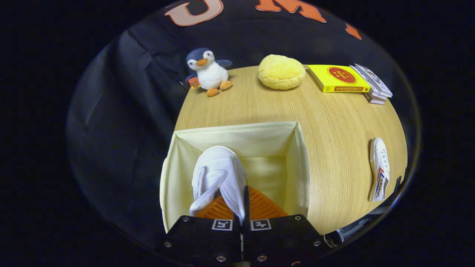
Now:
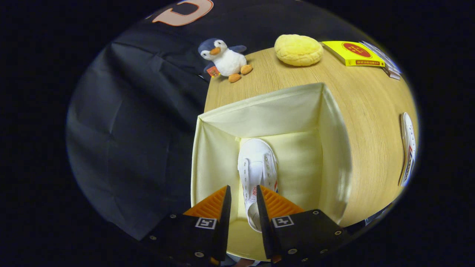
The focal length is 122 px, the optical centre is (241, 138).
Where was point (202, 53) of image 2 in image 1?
[189, 62]
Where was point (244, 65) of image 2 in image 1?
[225, 81]
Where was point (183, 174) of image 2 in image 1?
[148, 180]
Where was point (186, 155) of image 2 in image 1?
[152, 161]
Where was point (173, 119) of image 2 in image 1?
[145, 122]
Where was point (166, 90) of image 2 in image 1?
[145, 91]
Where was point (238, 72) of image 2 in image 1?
[217, 87]
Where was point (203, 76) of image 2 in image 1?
[183, 83]
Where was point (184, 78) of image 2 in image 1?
[165, 82]
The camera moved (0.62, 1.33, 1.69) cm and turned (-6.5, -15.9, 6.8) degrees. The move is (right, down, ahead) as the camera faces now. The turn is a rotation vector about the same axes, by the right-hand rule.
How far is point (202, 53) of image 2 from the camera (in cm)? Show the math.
Match in image 1: (189, 62)
Lens distortion: too large to triangulate
Depth by eye ≈ 28.1 cm
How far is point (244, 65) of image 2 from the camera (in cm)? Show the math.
Match in image 1: (225, 81)
Lens distortion: too large to triangulate
Depth by eye ≈ 36.1 cm
